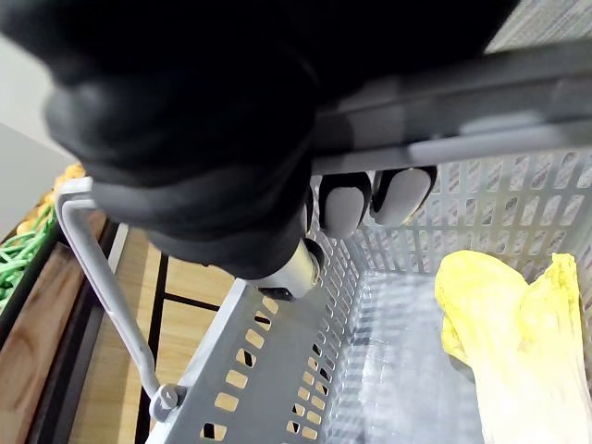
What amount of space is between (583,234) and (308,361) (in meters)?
0.244

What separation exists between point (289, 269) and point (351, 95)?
0.054m

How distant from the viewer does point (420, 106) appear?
62 millimetres

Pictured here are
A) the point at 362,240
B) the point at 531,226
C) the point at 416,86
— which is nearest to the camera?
the point at 416,86

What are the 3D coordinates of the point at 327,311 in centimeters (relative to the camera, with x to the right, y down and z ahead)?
(4.2, 8.4, 29.8)

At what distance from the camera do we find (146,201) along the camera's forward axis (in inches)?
2.15

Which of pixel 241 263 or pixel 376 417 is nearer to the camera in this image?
pixel 241 263

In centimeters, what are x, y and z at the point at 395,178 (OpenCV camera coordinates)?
(3.5, -1.8, 9.2)

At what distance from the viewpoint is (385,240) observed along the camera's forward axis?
0.323 metres

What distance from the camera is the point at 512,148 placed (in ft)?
0.221

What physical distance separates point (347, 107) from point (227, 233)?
0.132ft

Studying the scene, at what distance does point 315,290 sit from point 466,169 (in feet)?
0.537

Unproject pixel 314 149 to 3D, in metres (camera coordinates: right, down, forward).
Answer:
(0.007, -0.023, 0.075)

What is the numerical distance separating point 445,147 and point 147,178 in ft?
0.223

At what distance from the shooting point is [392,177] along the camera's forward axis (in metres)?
0.092

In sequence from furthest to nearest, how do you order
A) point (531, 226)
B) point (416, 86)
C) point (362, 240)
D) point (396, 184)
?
1. point (362, 240)
2. point (531, 226)
3. point (396, 184)
4. point (416, 86)

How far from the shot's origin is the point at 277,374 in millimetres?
220

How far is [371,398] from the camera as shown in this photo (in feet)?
0.928

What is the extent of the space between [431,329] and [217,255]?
0.967ft

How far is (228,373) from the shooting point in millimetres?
173

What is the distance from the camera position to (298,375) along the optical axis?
0.806ft

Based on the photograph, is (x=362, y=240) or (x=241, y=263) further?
(x=362, y=240)

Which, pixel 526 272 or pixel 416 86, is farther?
pixel 526 272
